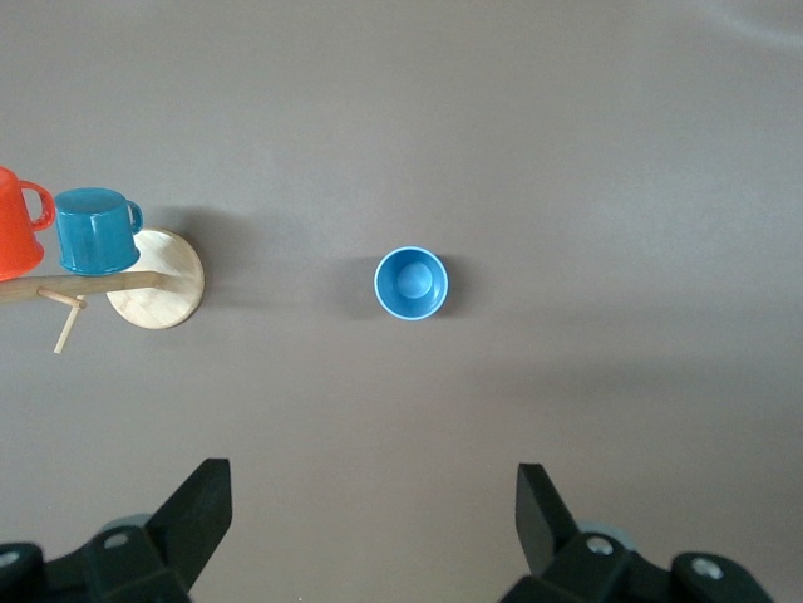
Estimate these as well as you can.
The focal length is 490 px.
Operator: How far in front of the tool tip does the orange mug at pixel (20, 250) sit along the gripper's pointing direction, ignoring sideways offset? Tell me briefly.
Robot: 212 mm or so.
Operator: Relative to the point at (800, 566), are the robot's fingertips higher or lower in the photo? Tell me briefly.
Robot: In the photo, the robot's fingertips appear higher than the point at (800, 566).
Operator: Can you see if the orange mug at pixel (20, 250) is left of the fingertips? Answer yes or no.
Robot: yes
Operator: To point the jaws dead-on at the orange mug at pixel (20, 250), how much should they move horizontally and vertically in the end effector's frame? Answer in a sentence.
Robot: It's 284 mm left and 87 mm up.
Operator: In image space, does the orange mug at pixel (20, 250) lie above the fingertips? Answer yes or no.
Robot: Yes.
